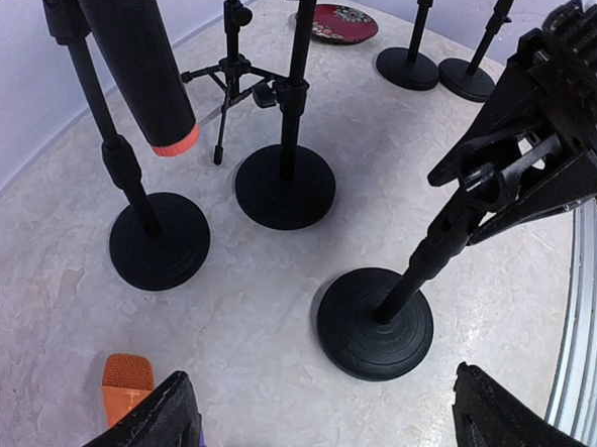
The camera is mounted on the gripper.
(1) Hit the black round-foot stand near 153,263 sideways toward the farthest side edge of the frame. Which way is that, right or left?
Solution: right
(2) Is the left half of the image free of the black round-foot stand near 153,263?
Solution: no
